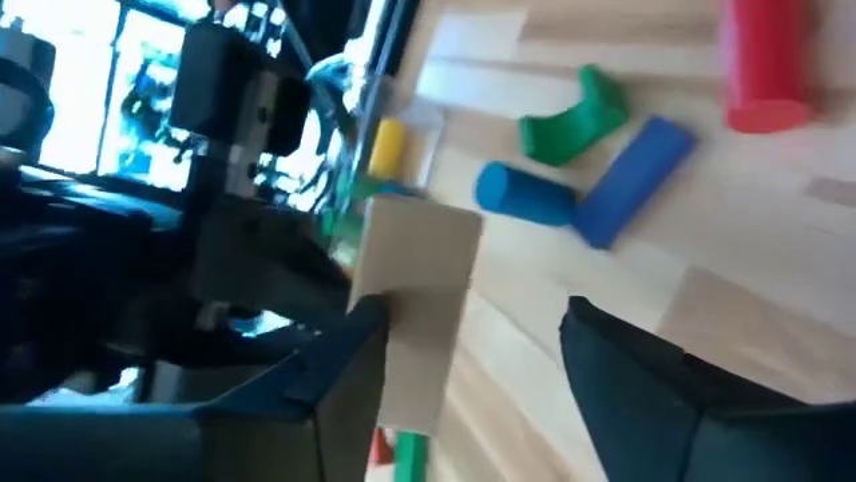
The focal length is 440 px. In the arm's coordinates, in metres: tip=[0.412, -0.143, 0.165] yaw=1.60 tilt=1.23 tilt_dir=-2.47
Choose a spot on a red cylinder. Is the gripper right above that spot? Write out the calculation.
Red cylinder: at (765, 24)
Spot straight below the gripper: (771, 379)
Offset right in the image ~ 0.059 m
Offset up in the image ~ 0.125 m
Image right, in the arm's axes = (cos(yaw), sin(yaw)) = (cos(1.60), sin(1.60)) = (-0.029, 1.000)
Image up, in the arm's axes = (-sin(yaw), cos(yaw)) = (-1.000, -0.029)
Move = offset right * image right + offset up * image up = 0.059 * (-0.029, 1.000) + 0.125 * (-1.000, -0.029) = (-0.127, 0.055) m
Goal = tip + move = (0.412, -0.143) + (-0.127, 0.055) = (0.285, -0.088) m
Distance to move = sqrt((-0.127)**2 + 0.055**2) = 0.138 m
Lined up (within 0.02 m)? 0.138 >= 0.02, so no
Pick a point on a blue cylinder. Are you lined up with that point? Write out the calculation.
Blue cylinder: at (518, 194)
Spot straight below the gripper: (771, 379)
Offset right in the image ~ -0.066 m
Offset up in the image ~ 0.109 m
Image right, in the arm's axes = (cos(yaw), sin(yaw)) = (cos(1.60), sin(1.60)) = (-0.029, 1.000)
Image up, in the arm's axes = (-sin(yaw), cos(yaw)) = (-1.000, -0.029)
Move = offset right * image right + offset up * image up = -0.066 * (-0.029, 1.000) + 0.109 * (-1.000, -0.029) = (-0.107, -0.069) m
Goal = tip + move = (0.412, -0.143) + (-0.107, -0.069) = (0.305, -0.212) m
Distance to move = sqrt((-0.107)**2 + (-0.069)**2) = 0.127 m
Lined up (within 0.02 m)? 0.127 >= 0.02, so no
